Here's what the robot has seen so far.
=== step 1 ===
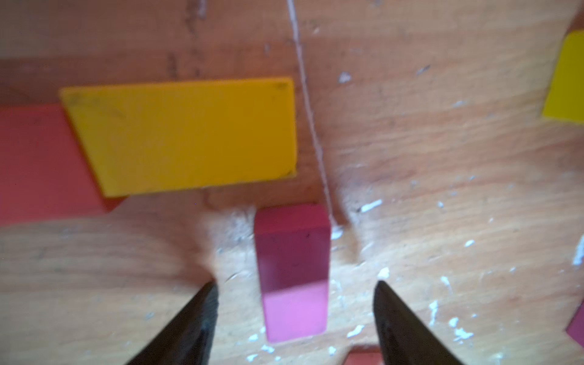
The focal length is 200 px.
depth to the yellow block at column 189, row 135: 5.8 centimetres
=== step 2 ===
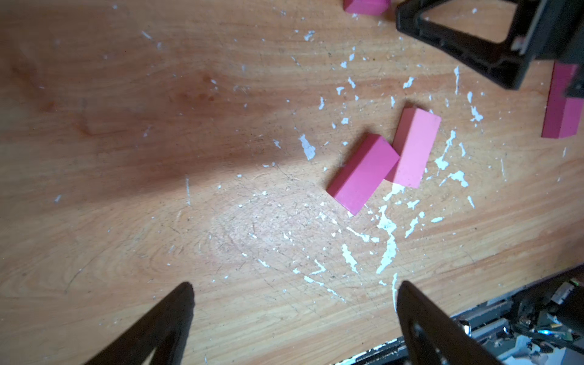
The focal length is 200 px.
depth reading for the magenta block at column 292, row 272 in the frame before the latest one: 7.8 centimetres
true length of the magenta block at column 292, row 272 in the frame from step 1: 5.9 centimetres
